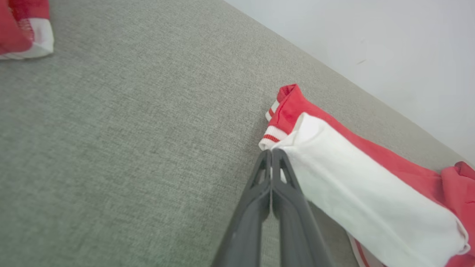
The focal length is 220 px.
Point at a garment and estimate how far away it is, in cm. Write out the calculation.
Pixel: (407, 228)
Endpoints: (347, 230), (389, 172)
Apparent span = √((389 - 347)² + (230 - 172)²) = 72 px
Physical span ≈ 4.2 cm
Depth = focal length × physical span / apparent span = 220 × 4.2 / 72 = 12.8 cm
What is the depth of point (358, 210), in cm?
11.4
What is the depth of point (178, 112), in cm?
14.3
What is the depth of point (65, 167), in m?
0.10
